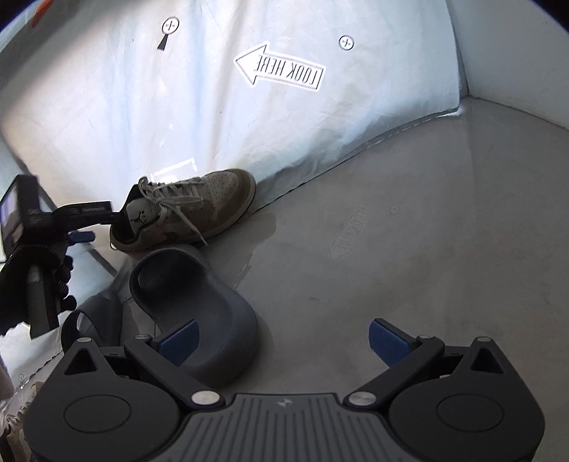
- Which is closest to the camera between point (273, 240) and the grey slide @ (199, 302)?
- The grey slide @ (199, 302).
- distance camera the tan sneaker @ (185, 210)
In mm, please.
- 346 mm.
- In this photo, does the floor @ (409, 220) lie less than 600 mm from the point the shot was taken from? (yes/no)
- Yes.
